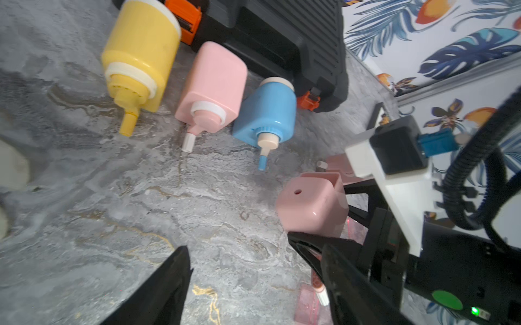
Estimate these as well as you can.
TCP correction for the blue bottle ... 0.4 in to the right; 0.9 in up.
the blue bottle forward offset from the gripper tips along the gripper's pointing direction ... 5.6 in.
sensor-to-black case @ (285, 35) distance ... 10.4 in.
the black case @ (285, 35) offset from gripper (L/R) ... 1.6 in to the right.
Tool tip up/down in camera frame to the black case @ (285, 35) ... Up.
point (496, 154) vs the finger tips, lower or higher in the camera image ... Higher.
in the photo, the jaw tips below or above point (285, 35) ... Below.
